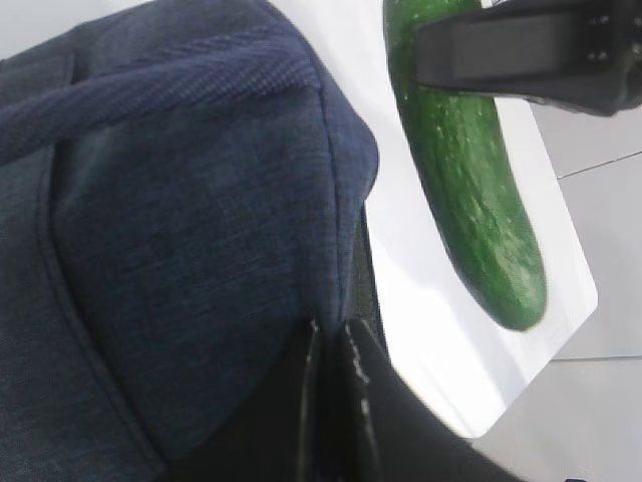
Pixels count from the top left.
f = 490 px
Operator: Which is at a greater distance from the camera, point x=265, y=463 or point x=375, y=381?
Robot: point x=375, y=381
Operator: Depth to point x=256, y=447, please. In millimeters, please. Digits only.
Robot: 72
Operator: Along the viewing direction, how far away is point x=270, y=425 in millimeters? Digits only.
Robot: 79
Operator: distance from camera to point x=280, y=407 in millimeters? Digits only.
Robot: 84
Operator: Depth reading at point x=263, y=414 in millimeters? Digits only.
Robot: 82
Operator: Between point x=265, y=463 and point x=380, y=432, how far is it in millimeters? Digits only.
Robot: 19
